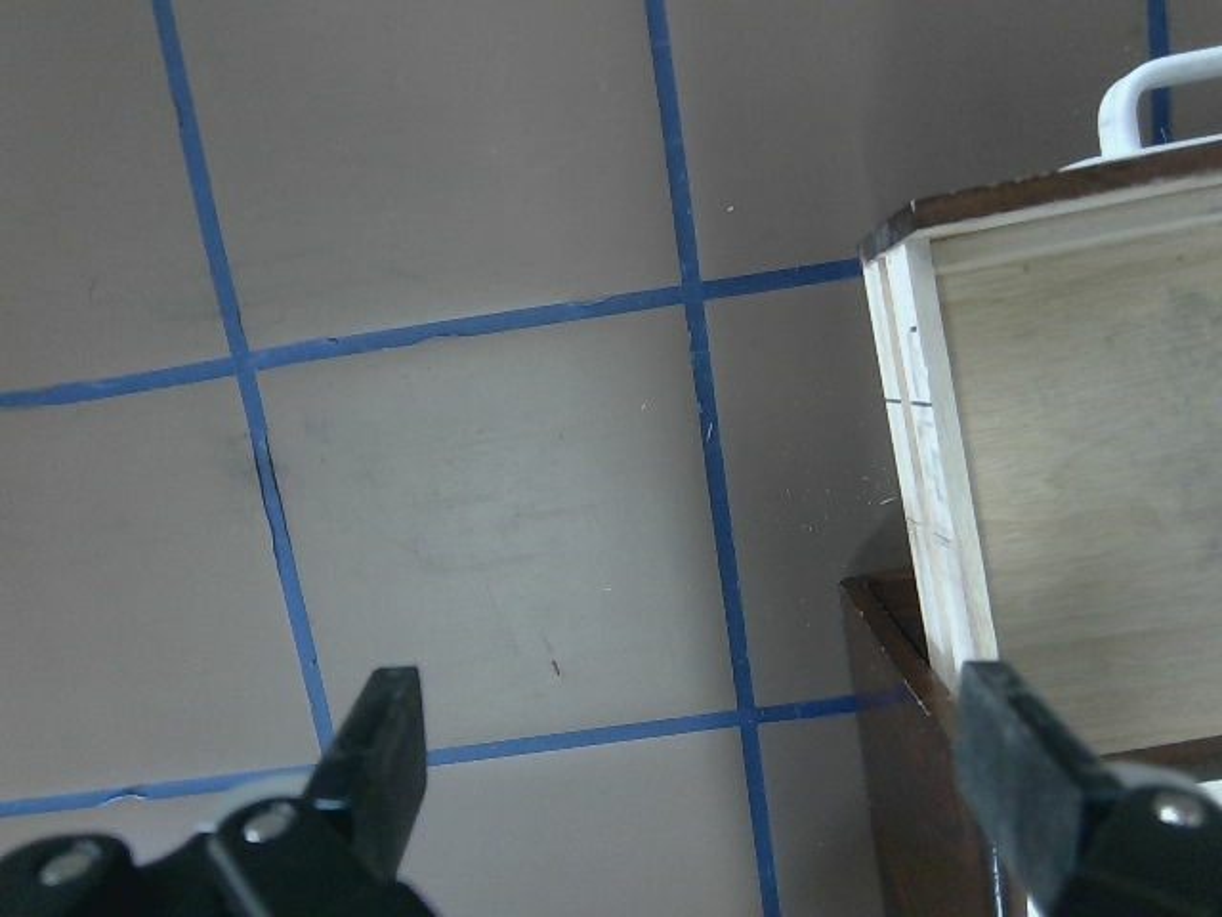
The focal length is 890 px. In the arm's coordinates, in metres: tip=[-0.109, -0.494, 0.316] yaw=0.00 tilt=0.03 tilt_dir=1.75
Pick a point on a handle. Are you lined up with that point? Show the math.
Handle: pixel (1194, 65)
Going straight down, the gripper lands at: (664, 423)
Gap right in the picture ≈ 0.177 m
Gap up in the picture ≈ 0.138 m
Picture right, in the arm's axes = (cos(yaw), sin(yaw)) = (cos(0.00), sin(0.00)) = (1.000, 0.000)
Picture up, in the arm's axes = (-sin(yaw), cos(yaw)) = (0.000, 1.000)
Move = gap right * picture right + gap up * picture up = 0.177 * (1.000, 0.000) + 0.138 * (0.000, 1.000) = (0.177, 0.138) m
New position = tip + move = (-0.109, -0.494) + (0.177, 0.138) = (0.068, -0.356) m
Distance to move = sqrt(0.177^2 + 0.138^2) = 0.224 m
Lined up (within 0.02 m)? 0.224 >= 0.02, so no
